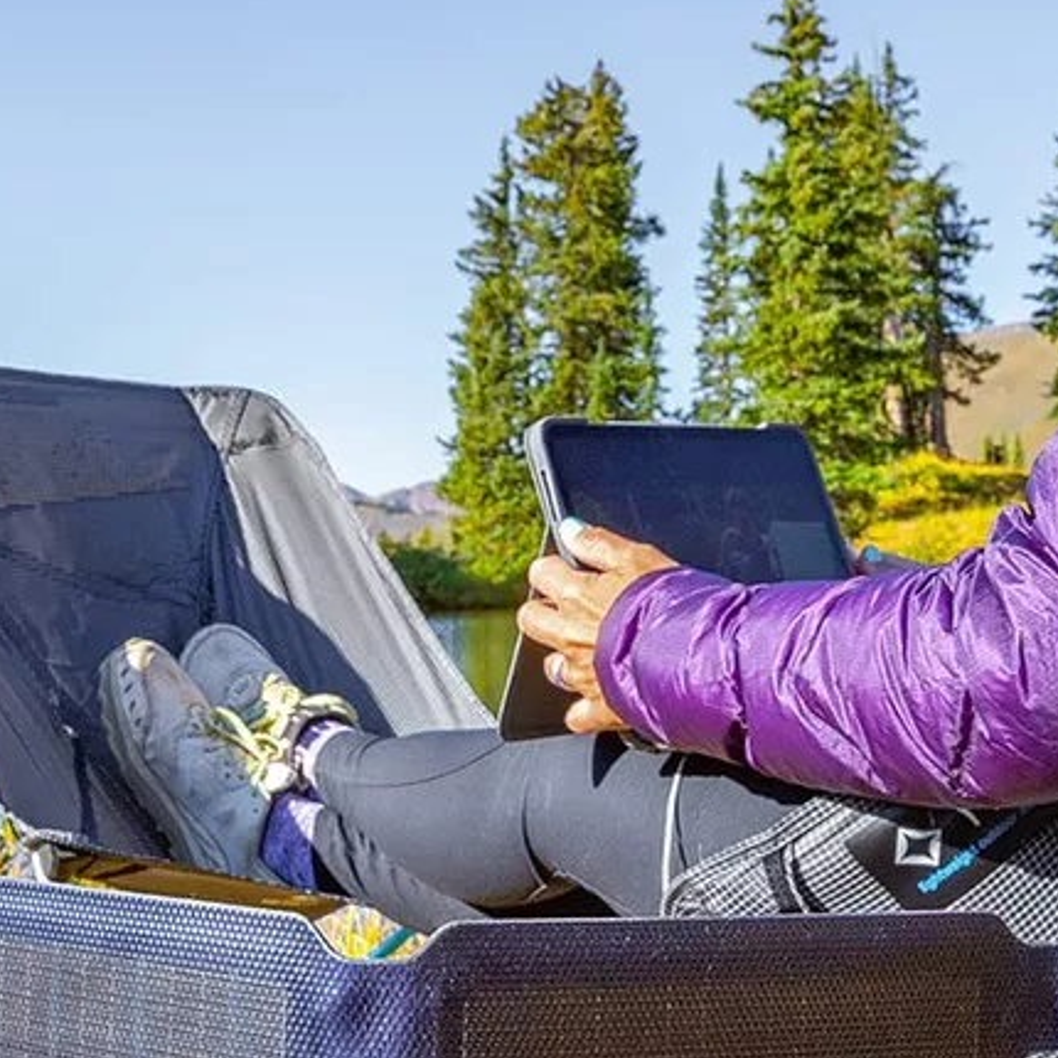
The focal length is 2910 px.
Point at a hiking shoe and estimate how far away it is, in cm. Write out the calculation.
Location: (180, 761)
Opposite edges: (119, 648), (249, 879)
Span in the image = √((249 − 119)² + (879 − 648)²) = 265 px
True span ≈ 15.8 cm
Distance = focal length × true span / span in the image = 2910 × 15.8 / 265 = 173.5 cm
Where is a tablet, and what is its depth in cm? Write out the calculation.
Location: (677, 515)
Opposite edges: (510, 655), (815, 453)
Span in the image = √((815 − 510)² + (655 − 453)²) = 366 px
True span ≈ 18.6 cm
Distance = focal length × true span / span in the image = 2910 × 18.6 / 366 = 147.9 cm
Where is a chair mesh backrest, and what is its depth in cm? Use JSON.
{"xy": [111, 562], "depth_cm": 197.0}
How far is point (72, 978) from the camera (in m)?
0.980
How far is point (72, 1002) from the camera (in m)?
0.980
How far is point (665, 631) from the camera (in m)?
1.173
